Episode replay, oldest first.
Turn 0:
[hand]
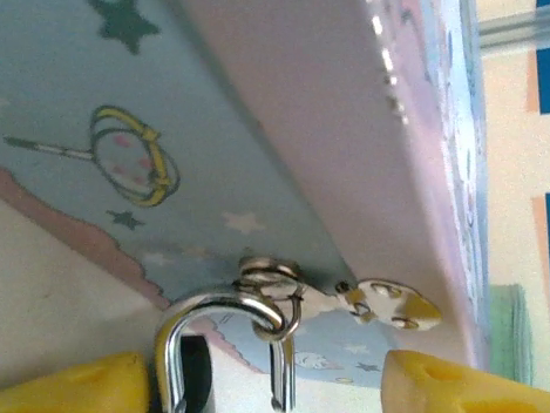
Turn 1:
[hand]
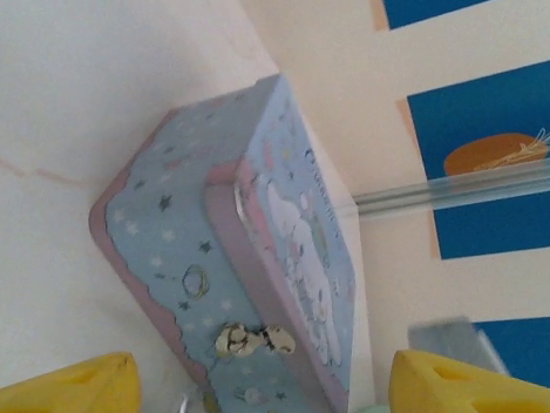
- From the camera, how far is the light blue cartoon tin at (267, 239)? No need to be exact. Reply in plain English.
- The depth is 0.20 meters.
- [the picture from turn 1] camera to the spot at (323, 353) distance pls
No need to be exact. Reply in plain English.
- I'd say 0.25 meters.
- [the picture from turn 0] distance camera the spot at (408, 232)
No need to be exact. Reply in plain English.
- I'd estimate 0.07 meters.
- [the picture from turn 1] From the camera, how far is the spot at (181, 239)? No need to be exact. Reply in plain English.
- About 0.19 meters.
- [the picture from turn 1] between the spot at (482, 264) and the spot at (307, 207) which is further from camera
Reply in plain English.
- The spot at (482, 264) is the more distant one.
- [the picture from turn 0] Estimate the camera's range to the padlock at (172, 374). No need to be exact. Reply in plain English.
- Looks like 0.09 meters.
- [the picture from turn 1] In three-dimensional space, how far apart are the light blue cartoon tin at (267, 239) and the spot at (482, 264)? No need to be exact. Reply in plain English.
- About 0.69 meters, straight-line.
